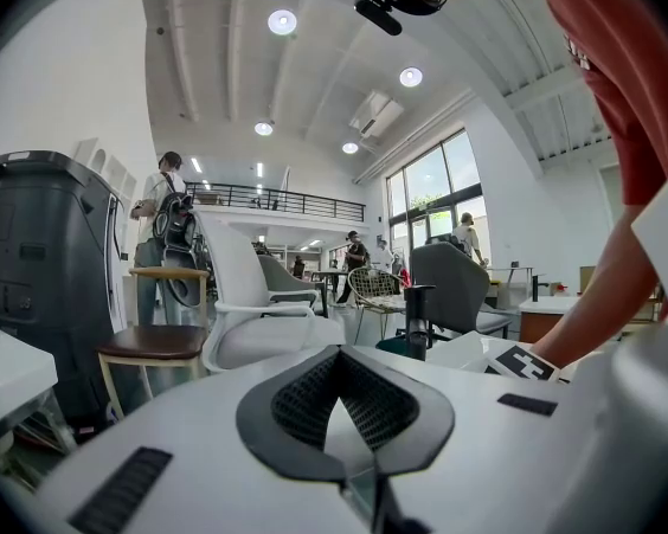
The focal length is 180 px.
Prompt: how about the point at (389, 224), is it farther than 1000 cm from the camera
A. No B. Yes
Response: A. No

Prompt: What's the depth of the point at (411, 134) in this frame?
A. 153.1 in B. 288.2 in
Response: A. 153.1 in

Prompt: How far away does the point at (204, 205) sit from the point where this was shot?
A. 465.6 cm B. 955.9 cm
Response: A. 465.6 cm

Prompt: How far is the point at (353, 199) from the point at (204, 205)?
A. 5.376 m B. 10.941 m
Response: A. 5.376 m

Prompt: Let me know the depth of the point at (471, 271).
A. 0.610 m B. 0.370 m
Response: A. 0.610 m

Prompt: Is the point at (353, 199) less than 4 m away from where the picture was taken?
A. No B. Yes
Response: A. No

